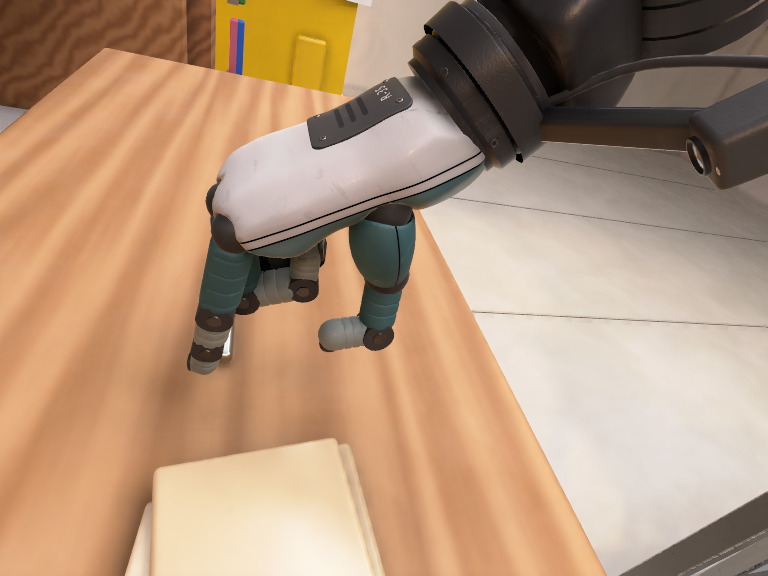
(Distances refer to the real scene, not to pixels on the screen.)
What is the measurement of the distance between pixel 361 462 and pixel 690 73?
18.898ft

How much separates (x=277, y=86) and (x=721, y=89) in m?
5.753

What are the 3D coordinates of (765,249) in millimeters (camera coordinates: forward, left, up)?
(3233, -2828, 285)

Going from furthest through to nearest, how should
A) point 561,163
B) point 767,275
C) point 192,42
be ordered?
point 561,163, point 767,275, point 192,42

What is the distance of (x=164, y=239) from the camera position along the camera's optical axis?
1.105 feet

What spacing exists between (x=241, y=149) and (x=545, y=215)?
2.755 meters

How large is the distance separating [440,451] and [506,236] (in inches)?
86.82

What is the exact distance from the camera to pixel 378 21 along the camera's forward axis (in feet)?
11.859

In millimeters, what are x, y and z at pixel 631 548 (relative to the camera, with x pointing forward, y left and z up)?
(1107, -628, -661)

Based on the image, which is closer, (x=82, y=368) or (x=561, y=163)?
(x=82, y=368)

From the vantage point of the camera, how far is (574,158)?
154.01 inches

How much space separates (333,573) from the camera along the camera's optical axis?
167mm

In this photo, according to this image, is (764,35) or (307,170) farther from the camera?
(764,35)

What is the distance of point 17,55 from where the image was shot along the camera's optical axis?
1.062 meters

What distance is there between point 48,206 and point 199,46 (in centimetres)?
106.5

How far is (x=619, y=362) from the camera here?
1.706 metres

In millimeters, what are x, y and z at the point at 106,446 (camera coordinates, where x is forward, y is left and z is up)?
(206, 131, -75)

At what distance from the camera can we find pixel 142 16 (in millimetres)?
1062

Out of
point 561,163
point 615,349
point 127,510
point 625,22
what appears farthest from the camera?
point 561,163

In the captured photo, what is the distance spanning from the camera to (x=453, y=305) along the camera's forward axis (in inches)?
14.26

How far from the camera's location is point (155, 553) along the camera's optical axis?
0.520ft

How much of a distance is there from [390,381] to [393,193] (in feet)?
0.508

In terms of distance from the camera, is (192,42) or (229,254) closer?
(229,254)
